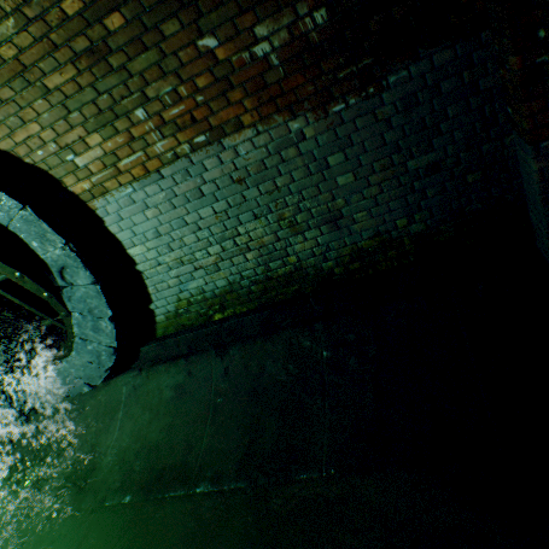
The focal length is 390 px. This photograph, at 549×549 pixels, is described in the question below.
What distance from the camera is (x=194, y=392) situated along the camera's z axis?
4222 millimetres

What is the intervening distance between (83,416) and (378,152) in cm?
448

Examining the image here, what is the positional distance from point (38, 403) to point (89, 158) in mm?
3674

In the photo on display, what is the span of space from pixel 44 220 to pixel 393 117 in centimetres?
303

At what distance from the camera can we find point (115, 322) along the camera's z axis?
4166mm

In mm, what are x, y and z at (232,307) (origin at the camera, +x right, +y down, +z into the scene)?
(-425, 325, 4139)

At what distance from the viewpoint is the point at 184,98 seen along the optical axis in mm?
2857

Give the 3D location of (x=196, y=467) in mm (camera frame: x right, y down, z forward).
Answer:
(-675, 1695, 3646)

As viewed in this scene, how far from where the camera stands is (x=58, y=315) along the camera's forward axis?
14.6 ft

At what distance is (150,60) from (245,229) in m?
1.49

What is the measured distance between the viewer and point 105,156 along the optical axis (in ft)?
10.8

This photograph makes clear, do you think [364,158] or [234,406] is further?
[234,406]

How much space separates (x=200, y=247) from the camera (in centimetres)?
374

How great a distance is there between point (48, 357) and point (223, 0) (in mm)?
4418

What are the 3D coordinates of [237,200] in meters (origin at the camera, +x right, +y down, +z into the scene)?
(-0.31, -0.65, 3.34)

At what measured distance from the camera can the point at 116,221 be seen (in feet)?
12.2

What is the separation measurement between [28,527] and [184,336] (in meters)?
2.41

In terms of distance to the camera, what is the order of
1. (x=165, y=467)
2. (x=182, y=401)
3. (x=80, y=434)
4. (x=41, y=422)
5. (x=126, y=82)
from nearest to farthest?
1. (x=126, y=82)
2. (x=165, y=467)
3. (x=182, y=401)
4. (x=80, y=434)
5. (x=41, y=422)

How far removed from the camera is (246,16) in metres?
2.42

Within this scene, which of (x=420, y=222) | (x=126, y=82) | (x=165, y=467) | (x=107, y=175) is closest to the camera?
(x=126, y=82)

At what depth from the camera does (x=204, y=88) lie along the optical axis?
9.13 feet

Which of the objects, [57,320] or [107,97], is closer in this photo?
[107,97]

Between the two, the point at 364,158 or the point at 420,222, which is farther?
the point at 420,222
